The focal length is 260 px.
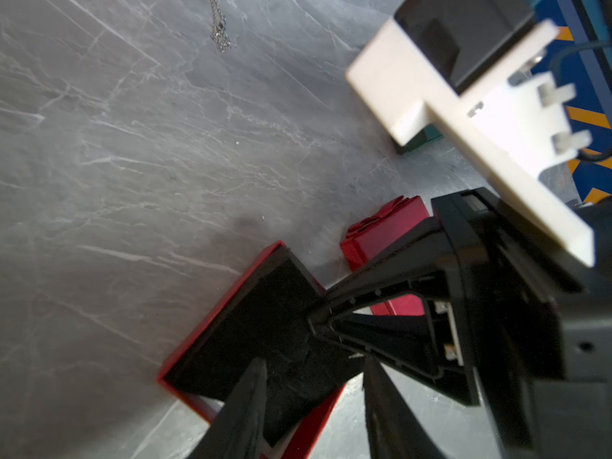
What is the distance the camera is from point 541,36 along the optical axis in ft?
0.216

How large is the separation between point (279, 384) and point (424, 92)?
0.139 m

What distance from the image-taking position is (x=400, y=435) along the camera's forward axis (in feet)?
0.202

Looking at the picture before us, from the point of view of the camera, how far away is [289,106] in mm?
206

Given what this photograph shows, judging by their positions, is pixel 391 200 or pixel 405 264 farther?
pixel 391 200

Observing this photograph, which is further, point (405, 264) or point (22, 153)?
point (22, 153)

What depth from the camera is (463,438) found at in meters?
0.217

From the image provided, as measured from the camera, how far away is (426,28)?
72mm

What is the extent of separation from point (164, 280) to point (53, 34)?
14.3 cm

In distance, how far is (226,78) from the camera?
18.8 centimetres

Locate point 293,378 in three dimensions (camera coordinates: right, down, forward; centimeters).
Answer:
(-0.6, 7.4, 13.8)

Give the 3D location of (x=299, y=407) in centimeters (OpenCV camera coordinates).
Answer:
(-0.3, 9.0, 14.1)

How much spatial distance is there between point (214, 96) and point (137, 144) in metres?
0.060

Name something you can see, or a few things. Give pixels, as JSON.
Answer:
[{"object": "box", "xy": [217, 312]}]

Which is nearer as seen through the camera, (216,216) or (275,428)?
(275,428)

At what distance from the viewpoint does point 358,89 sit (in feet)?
0.270

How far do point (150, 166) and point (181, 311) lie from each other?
82 millimetres

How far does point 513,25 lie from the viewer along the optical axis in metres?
0.066
